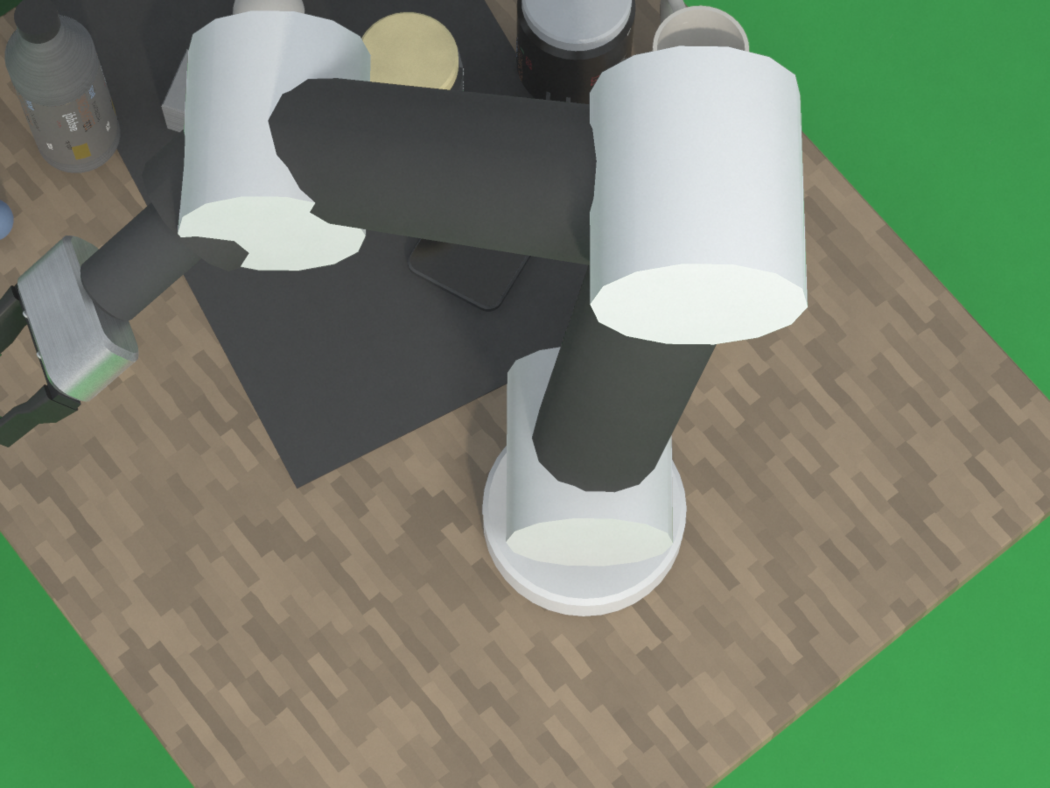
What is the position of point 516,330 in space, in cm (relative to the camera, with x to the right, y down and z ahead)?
(-0.6, -4.7, 188.4)

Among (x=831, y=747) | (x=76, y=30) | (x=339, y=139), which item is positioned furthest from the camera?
(x=831, y=747)

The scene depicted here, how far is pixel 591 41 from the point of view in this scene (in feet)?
6.049

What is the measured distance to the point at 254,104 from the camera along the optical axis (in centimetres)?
147.3

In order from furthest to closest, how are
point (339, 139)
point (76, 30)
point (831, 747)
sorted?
point (831, 747)
point (76, 30)
point (339, 139)

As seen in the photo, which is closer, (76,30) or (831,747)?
(76,30)

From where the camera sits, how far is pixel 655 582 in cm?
180.3

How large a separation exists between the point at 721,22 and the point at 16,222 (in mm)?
543

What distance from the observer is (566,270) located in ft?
6.236

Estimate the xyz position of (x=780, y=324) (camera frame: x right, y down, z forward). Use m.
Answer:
(0.131, -0.036, 1.319)

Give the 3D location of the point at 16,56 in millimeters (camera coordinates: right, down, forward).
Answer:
(-355, -235, 1793)

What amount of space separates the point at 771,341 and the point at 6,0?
906 mm

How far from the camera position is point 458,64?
1.815 metres

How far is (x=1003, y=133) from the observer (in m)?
2.875

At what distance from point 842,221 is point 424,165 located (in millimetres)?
607

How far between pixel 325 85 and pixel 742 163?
1.003 ft

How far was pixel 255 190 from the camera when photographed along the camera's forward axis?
1.455m

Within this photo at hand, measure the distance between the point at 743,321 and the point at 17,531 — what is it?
0.712m

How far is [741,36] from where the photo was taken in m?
1.854

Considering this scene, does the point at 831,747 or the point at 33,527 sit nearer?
the point at 33,527

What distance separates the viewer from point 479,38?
1966 mm

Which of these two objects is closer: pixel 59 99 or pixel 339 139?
pixel 339 139

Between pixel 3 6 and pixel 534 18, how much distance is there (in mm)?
754
